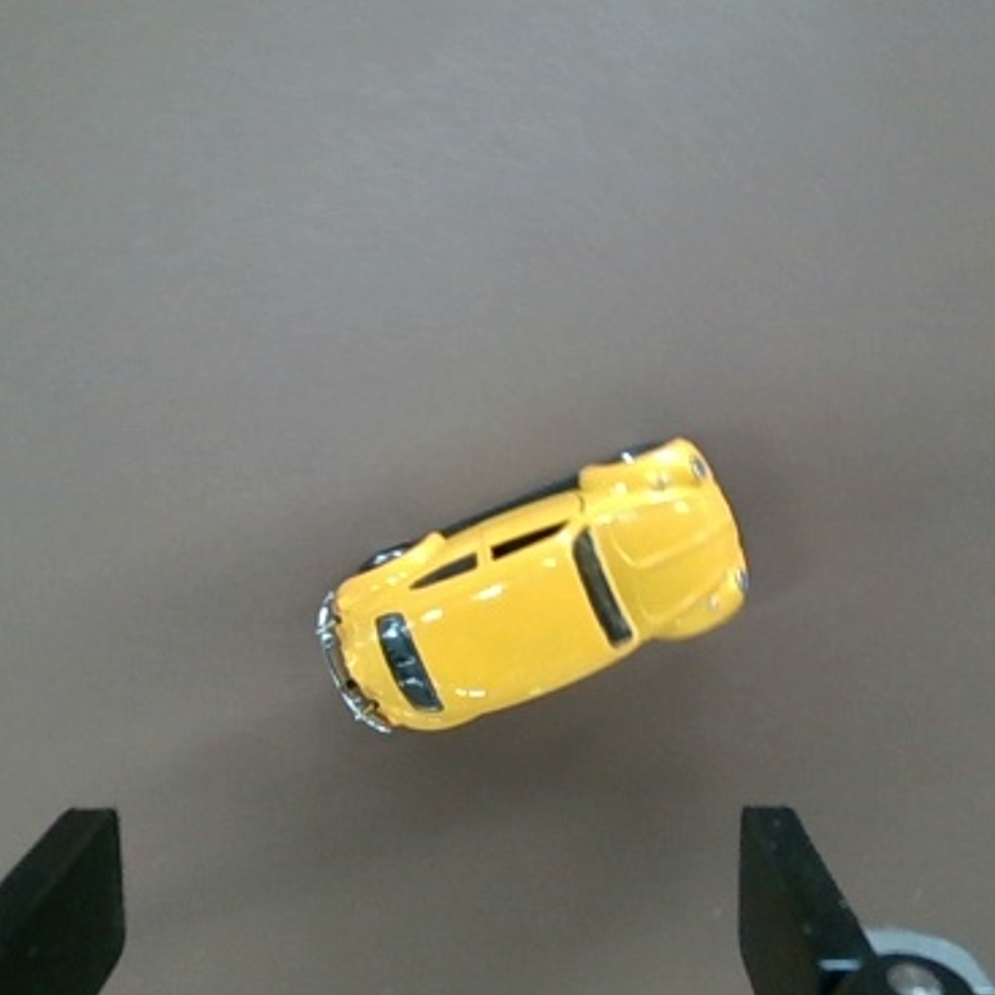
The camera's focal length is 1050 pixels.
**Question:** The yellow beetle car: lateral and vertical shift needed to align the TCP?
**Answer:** Right 1.5 centimeters, up 1.5 centimeters.

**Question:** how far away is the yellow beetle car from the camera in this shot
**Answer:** 24.6 centimeters.

